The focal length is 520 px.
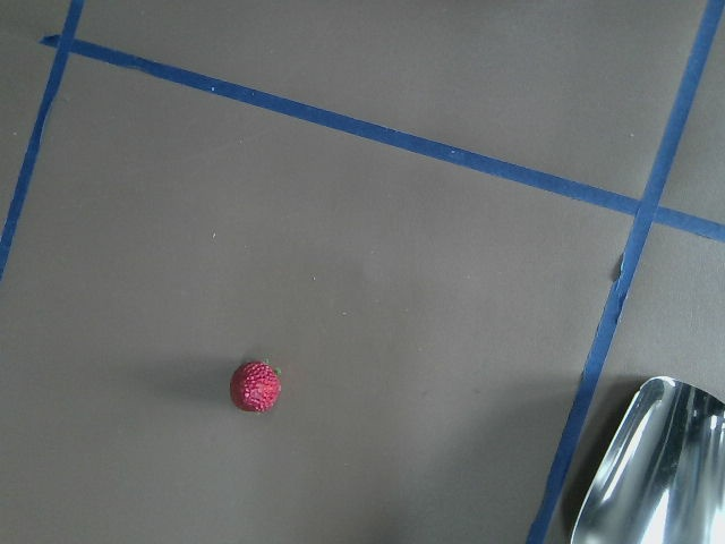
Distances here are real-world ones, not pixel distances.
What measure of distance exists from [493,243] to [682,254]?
0.11 meters

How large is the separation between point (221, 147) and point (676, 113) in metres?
0.28

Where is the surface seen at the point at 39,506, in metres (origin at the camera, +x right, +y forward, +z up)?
(-0.227, 0.365, -0.165)

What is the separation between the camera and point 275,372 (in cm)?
34.1

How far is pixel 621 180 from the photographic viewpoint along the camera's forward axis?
0.32 meters

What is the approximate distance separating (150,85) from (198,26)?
0.167 ft

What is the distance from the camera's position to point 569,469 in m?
0.32

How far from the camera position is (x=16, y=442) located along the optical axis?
36.6 cm

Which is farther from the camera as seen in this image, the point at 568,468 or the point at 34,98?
the point at 34,98

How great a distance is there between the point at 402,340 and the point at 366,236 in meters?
0.07

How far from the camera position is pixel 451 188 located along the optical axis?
330 mm

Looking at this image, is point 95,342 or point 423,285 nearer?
point 423,285

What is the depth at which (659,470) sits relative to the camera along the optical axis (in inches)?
11.87

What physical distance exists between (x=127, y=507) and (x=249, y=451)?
3.79 inches

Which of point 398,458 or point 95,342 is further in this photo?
point 95,342

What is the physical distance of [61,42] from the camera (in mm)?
359

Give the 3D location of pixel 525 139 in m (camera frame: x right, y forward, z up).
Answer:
(0.100, 0.324, 0.081)

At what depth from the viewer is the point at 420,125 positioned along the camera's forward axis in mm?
332

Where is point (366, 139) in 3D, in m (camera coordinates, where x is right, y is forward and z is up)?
(0.002, 0.336, 0.084)

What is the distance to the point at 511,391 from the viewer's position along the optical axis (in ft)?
1.07

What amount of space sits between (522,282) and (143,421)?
0.877 feet
